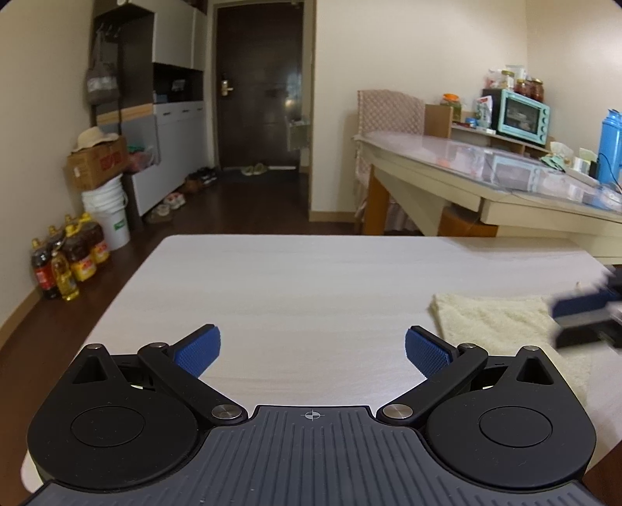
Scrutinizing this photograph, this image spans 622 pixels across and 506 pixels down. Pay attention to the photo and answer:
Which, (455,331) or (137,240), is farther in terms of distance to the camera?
(137,240)

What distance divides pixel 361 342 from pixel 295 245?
7.25 inches

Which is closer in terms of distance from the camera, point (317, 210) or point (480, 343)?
point (480, 343)

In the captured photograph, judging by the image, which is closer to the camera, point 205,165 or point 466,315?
point 466,315

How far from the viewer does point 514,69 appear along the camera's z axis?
128.3cm

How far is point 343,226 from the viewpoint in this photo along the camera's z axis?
1.933m

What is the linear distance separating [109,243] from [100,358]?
1870 mm

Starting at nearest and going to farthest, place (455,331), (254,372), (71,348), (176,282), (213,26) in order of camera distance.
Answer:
(254,372), (455,331), (176,282), (71,348), (213,26)

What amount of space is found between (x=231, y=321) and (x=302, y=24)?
3307mm

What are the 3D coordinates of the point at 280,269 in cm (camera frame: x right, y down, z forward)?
(-3.4, 1.4, 32.9)

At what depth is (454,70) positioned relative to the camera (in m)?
1.423

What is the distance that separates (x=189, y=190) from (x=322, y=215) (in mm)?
1302

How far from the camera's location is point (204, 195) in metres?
2.469

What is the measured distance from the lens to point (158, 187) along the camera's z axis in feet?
6.535

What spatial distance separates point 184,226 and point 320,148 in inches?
42.06

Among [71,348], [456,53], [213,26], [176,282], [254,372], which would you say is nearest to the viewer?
[254,372]

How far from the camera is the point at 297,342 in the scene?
0.763 feet

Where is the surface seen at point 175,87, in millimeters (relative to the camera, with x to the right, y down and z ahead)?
(-1395, -1733, 2386)

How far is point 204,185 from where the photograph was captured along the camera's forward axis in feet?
8.542

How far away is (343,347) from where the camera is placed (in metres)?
0.228

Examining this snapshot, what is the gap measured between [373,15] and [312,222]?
1.475m

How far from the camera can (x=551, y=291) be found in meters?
0.291

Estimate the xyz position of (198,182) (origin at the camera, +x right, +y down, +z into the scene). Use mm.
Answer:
(-1043, -692, 2509)
